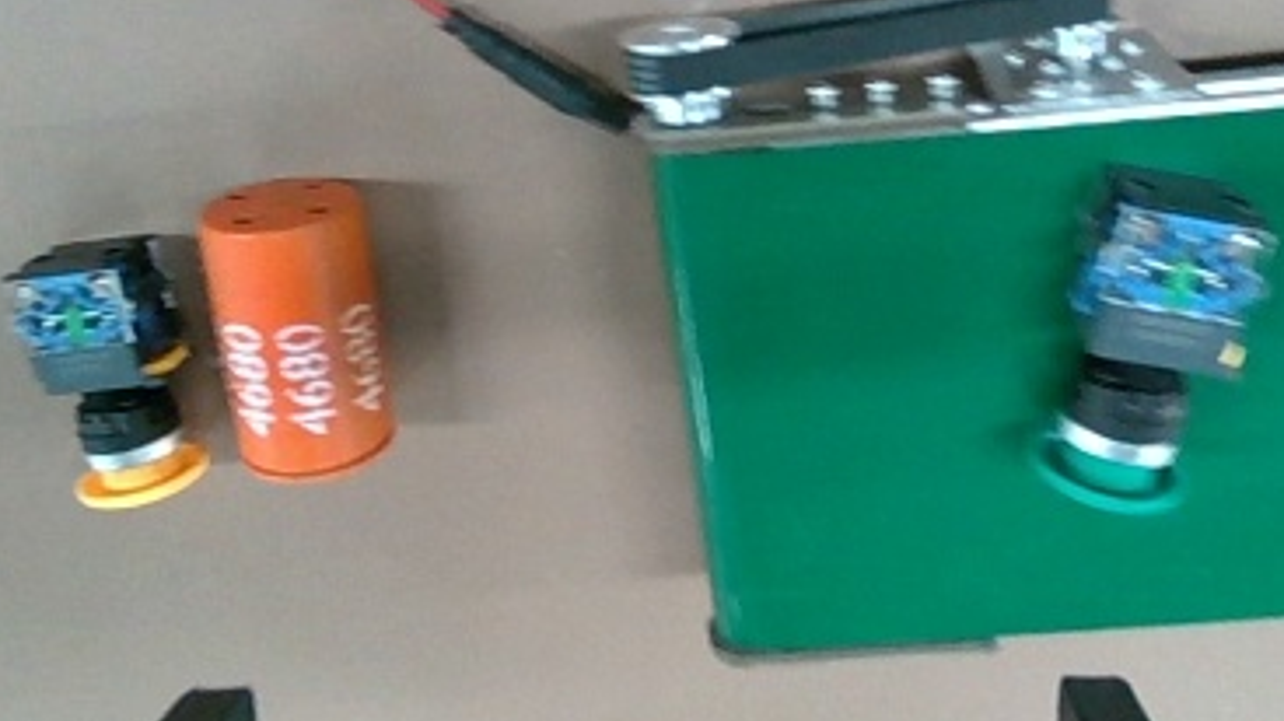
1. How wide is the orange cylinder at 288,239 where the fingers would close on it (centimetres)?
4.5 centimetres
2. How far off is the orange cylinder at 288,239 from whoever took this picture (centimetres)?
36.9 centimetres
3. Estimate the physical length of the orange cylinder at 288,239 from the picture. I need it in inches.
3.4 inches
